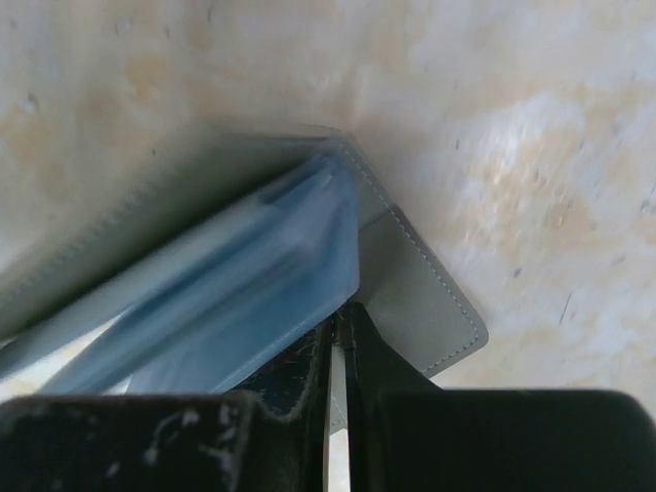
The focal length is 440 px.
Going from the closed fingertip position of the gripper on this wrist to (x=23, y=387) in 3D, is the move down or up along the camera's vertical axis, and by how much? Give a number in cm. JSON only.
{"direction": "down", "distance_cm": 4.1}

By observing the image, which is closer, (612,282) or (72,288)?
(612,282)

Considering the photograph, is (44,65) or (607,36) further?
(44,65)

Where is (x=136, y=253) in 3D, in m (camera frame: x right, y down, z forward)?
(-0.070, 0.003, 0.166)

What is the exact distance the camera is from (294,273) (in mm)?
130

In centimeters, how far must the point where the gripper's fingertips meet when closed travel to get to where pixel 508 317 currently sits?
5.7

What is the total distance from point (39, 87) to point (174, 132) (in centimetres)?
4.5

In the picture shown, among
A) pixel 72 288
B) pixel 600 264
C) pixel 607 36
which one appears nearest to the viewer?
pixel 607 36

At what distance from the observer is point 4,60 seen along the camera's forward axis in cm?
14.4

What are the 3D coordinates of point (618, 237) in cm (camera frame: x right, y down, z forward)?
(9.1, -0.3, 13.3)

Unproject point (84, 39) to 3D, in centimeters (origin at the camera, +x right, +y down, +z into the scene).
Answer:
(-7.3, -6.2, 13.7)

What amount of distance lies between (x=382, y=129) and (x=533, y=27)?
0.049 m

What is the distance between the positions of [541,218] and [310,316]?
0.078 metres

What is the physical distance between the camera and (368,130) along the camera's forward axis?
5.26 inches

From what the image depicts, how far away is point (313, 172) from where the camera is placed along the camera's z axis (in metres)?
0.138

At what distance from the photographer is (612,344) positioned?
0.481ft

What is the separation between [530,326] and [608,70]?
8.3 cm

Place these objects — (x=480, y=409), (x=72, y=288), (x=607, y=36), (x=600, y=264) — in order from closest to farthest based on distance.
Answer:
(x=480, y=409)
(x=607, y=36)
(x=600, y=264)
(x=72, y=288)

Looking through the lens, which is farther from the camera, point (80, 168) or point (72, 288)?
point (72, 288)

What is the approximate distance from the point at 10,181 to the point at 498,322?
0.176 m

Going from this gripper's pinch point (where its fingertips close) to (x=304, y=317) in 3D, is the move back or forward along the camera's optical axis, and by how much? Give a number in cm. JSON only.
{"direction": "back", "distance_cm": 2.7}

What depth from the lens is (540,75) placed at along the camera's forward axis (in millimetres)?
121

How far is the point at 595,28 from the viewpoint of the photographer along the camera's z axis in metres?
0.114

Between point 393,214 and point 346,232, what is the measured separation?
16mm

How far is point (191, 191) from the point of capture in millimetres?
152

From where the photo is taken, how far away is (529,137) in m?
0.127

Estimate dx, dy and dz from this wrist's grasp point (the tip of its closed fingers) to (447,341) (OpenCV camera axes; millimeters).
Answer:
(37, 13, 7)
